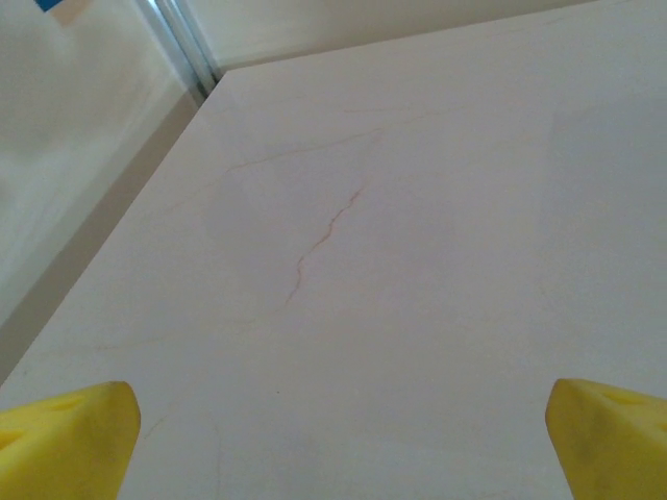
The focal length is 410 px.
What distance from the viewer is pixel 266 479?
0.178m

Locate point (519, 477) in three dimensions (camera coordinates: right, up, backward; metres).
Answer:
(0.070, -0.086, -0.152)

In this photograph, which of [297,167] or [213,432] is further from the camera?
[297,167]

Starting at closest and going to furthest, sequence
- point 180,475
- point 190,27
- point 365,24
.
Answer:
point 180,475 < point 365,24 < point 190,27

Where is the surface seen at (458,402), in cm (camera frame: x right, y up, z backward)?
(5.3, -6.6, -17.6)

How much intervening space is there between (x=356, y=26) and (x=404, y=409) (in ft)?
1.304

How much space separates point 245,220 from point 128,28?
11.29 inches

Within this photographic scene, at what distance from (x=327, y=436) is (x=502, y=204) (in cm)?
16.0

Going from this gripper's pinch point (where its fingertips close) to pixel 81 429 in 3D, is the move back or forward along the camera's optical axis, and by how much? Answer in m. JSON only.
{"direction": "back", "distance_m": 0.017}

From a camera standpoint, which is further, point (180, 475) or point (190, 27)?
point (190, 27)

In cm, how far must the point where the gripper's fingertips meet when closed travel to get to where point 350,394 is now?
10.4

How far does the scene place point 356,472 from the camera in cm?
16.9

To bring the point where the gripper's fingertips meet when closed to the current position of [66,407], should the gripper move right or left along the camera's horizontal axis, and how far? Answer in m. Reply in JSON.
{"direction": "left", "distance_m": 0.053}

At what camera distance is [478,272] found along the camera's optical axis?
21.4cm

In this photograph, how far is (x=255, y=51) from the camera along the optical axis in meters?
0.480

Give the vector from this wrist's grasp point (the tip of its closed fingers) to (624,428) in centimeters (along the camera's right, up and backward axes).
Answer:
(4.7, 0.5, 2.5)

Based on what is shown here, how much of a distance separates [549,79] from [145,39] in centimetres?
40.7

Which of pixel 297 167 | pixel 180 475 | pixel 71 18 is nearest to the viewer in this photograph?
pixel 180 475

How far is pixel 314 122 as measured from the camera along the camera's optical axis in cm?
35.9

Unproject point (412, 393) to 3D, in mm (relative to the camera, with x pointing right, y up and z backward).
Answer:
(35, -65, -184)

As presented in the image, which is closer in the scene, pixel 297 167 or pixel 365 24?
pixel 297 167

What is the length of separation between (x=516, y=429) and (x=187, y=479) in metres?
0.147

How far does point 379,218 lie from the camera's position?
261mm

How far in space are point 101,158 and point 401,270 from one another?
1.062ft

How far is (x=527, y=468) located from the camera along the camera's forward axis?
154mm

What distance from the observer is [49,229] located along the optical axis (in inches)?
13.53

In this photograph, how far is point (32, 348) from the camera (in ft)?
0.901
